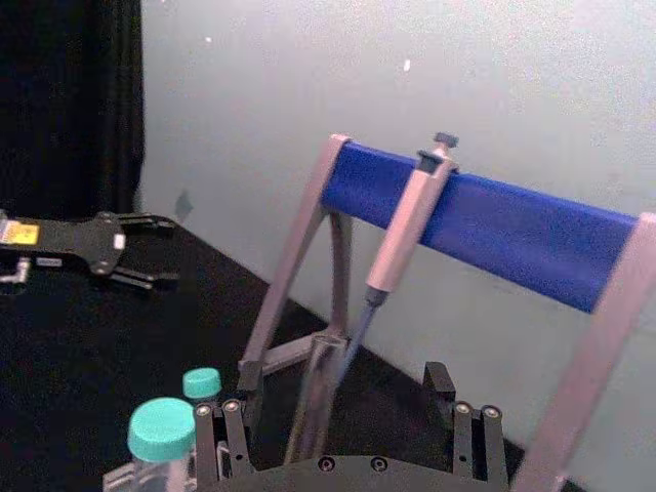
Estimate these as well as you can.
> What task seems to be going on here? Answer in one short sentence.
A robot seems to be doing a lab task with a pipette and tubes.
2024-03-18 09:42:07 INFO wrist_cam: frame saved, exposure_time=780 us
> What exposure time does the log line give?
The log gives an exposure time of 780 us.
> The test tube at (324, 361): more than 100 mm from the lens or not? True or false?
true
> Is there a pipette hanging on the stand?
Yes, there is.
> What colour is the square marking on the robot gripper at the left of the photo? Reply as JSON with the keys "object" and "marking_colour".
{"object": "robot gripper at the left", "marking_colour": "yellow"}
